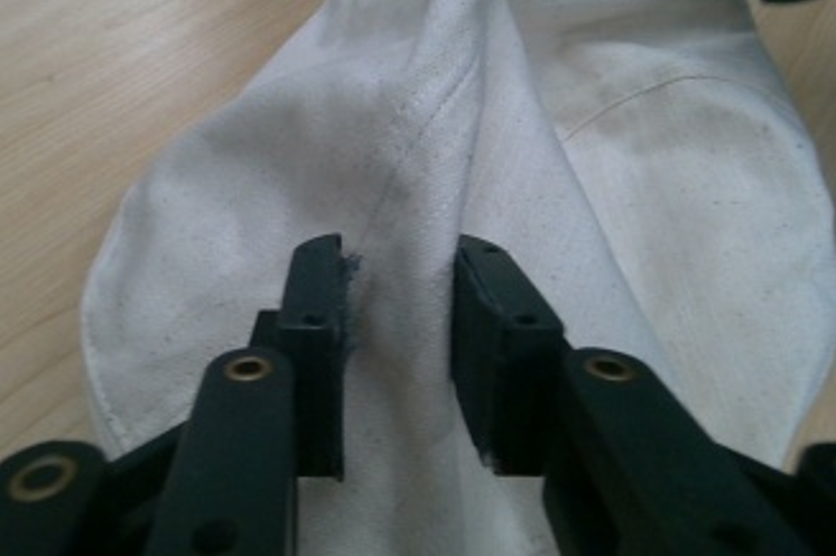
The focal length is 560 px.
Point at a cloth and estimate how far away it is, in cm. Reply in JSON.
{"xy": [521, 95], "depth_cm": 14.6}
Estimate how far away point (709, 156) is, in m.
0.184
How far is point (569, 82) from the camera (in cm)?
20.0
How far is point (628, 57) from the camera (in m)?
0.198
